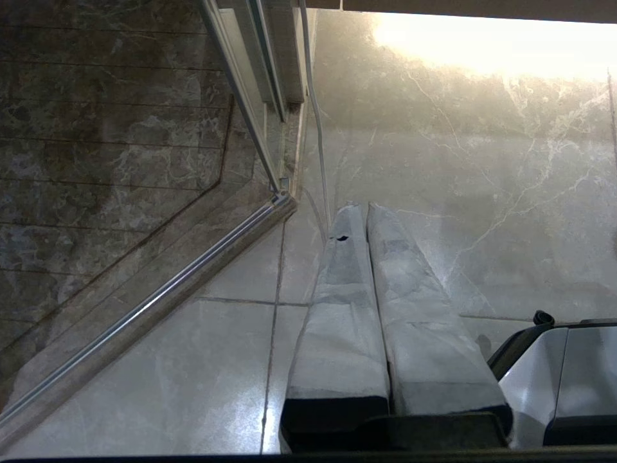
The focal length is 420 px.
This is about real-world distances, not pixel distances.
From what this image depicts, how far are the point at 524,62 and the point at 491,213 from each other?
28.2 centimetres

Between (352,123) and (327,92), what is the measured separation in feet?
0.230

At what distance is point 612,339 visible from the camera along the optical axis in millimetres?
406

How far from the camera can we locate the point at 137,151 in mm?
665

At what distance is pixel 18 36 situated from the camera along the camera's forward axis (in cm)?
72.8

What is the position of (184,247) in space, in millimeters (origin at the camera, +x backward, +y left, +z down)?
(-611, 180, 23)

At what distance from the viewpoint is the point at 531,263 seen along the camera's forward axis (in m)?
0.607

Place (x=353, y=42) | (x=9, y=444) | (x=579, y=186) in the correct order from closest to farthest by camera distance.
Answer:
(x=9, y=444) < (x=579, y=186) < (x=353, y=42)

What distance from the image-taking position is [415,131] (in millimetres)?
673

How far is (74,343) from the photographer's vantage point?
0.574 metres

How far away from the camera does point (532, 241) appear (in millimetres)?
615

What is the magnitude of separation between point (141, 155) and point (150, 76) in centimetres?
14.5

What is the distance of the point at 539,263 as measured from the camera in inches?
23.85

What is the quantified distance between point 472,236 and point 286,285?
0.291 metres

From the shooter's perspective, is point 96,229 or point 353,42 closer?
point 96,229

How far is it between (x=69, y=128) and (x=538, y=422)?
75.3 cm

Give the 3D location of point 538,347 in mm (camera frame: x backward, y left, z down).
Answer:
(-405, -230, 116)

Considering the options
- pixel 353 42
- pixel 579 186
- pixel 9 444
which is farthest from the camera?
pixel 353 42

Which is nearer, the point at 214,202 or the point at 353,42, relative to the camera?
the point at 214,202

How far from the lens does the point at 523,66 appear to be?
2.275 ft

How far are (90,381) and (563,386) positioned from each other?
0.586 meters

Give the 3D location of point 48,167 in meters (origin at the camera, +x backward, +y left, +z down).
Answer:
(-0.657, 0.400, -0.098)
